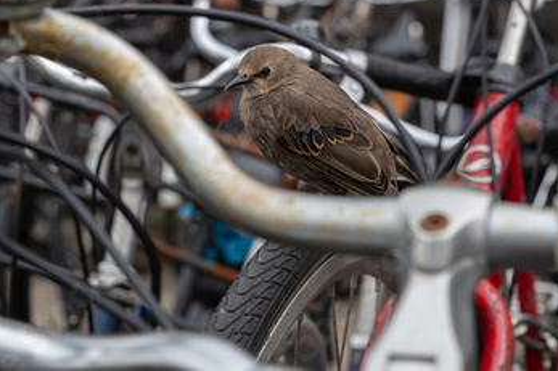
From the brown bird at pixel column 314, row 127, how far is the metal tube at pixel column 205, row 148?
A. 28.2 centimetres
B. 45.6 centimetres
A. 28.2 centimetres

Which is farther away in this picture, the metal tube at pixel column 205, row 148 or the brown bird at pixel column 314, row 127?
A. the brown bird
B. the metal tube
A. the brown bird

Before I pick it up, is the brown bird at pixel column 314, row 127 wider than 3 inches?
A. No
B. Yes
A. No

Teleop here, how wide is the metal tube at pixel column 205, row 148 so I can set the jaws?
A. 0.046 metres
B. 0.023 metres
B. 0.023 metres

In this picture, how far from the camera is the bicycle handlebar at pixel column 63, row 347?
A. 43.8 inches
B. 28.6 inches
B. 28.6 inches

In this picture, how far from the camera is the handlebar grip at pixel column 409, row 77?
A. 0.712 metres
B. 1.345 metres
B. 1.345 metres

